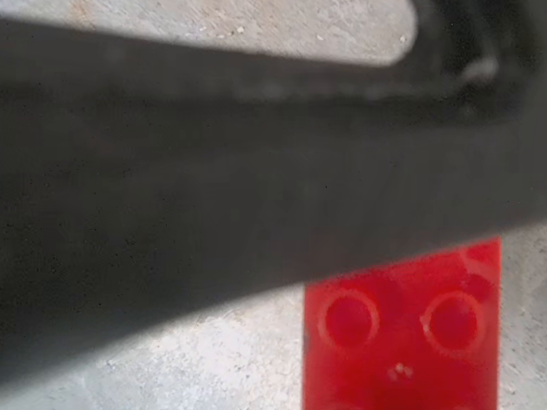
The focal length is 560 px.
[INFO] the long red lego brick @ (x=398, y=375) distance to camera (cm): 9
[INFO] point (x=272, y=397) depth value (cm): 20
[INFO] more remote of point (x=484, y=293) and point (x=524, y=262): point (x=524, y=262)
[INFO] point (x=153, y=385) or point (x=446, y=302) in front: point (x=446, y=302)
[INFO] estimated depth of point (x=529, y=312) (cm): 18
[INFO] point (x=524, y=262) / the long red lego brick @ (x=398, y=375) distance (cm): 11
[INFO] depth reading for point (x=322, y=376) (cm): 9
